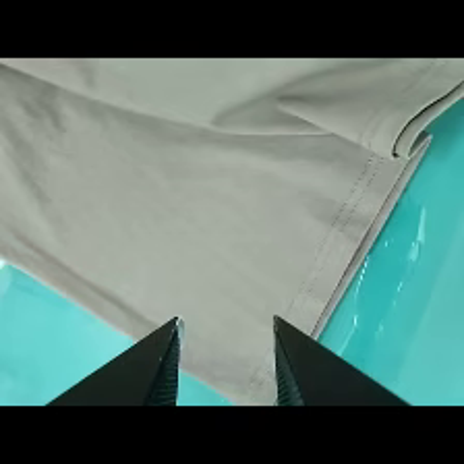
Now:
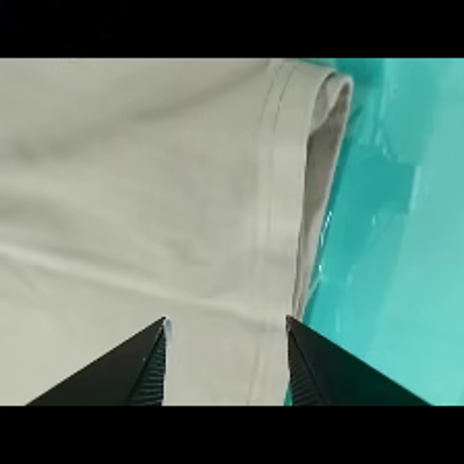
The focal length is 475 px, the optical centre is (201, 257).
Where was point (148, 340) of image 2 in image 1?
on the gripper
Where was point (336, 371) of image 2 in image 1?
on the gripper
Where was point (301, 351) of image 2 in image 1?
on the gripper
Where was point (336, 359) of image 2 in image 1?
on the gripper
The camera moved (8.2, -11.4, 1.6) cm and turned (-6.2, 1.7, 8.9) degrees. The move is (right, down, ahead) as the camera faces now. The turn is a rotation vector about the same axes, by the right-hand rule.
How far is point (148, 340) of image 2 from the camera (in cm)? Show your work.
In image 1: it moves with the camera, so can't triangulate
Estimated depth ≈ 14.5 cm
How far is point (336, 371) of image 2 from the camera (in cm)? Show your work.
In image 1: it moves with the camera, so can't triangulate
Estimated depth ≈ 12.0 cm
